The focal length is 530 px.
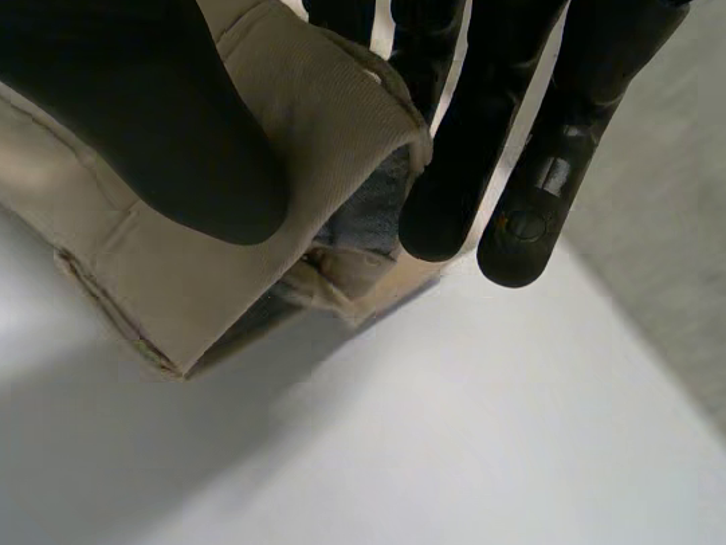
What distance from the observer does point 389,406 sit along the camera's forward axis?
0.284 meters

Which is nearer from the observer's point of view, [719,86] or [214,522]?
[214,522]

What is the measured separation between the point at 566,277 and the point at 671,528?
0.892ft

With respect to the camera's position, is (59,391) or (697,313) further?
(697,313)

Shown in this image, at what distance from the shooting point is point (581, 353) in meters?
0.502

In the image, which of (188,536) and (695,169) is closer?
(188,536)

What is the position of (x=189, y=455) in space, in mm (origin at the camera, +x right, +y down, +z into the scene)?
(-65, 69, 197)

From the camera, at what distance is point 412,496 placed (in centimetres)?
25.8

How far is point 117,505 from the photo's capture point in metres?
0.171

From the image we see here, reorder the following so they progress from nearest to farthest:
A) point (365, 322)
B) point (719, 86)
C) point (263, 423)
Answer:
point (263, 423), point (365, 322), point (719, 86)

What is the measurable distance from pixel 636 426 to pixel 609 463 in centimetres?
10.1

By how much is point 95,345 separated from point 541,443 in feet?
0.955

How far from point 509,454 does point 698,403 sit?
1.508 feet

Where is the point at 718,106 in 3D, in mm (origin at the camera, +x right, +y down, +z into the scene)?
(382, -178, 571)

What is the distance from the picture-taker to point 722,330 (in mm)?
624

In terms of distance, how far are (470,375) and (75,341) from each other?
0.797 ft

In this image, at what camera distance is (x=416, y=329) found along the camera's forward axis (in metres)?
0.343

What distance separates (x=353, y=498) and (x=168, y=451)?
0.086 metres

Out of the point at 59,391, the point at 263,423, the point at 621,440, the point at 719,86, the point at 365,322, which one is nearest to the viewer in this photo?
the point at 59,391

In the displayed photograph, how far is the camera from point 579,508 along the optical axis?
34.9cm

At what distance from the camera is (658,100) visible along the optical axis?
597 millimetres

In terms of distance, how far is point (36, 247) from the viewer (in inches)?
8.02

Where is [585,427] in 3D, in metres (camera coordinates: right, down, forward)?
(0.176, 0.123, 0.421)
